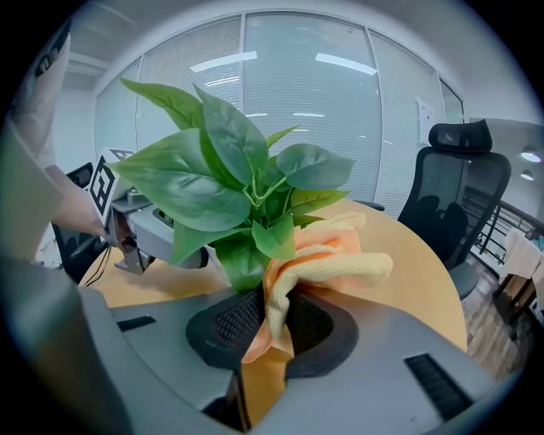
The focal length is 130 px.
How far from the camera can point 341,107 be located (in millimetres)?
710

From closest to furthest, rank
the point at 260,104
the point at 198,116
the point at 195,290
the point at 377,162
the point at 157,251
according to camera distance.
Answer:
the point at 198,116
the point at 157,251
the point at 195,290
the point at 260,104
the point at 377,162

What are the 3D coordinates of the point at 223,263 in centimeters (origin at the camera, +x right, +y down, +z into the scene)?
(-3.9, 3.7, 9.5)

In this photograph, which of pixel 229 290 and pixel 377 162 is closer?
pixel 229 290

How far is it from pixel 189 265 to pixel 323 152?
0.540 ft

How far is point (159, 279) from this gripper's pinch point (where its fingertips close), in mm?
224

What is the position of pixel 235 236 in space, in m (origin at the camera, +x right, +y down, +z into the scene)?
(-0.031, 0.016, 0.102)

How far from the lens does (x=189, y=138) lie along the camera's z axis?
73mm

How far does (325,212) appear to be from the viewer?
17.64 inches

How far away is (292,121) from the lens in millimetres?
775

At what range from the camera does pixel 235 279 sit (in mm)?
91

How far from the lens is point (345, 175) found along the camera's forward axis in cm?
10.6

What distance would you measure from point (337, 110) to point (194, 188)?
1.13m

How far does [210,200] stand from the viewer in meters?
0.09

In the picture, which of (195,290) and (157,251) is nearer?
(157,251)

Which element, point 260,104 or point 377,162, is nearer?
point 260,104

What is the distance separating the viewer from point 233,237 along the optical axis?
102 millimetres

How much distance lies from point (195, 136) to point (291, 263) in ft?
0.39

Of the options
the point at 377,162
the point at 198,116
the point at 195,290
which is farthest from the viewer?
the point at 377,162

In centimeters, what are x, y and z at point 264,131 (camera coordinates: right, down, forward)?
(-6.1, -60.8, 80.6)

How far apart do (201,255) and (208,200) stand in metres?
0.06

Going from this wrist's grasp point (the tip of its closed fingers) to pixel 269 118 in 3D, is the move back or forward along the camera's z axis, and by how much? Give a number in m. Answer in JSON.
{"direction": "forward", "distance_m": 0.664}

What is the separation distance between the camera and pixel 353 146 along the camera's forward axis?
82.7 centimetres

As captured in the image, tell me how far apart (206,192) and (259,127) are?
3.091 feet

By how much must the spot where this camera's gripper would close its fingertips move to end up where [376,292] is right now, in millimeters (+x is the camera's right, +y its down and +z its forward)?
(172, 69, 49)

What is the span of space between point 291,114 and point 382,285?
102.9 cm

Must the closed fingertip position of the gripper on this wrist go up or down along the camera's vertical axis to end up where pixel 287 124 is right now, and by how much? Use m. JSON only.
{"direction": "up", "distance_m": 0.707}
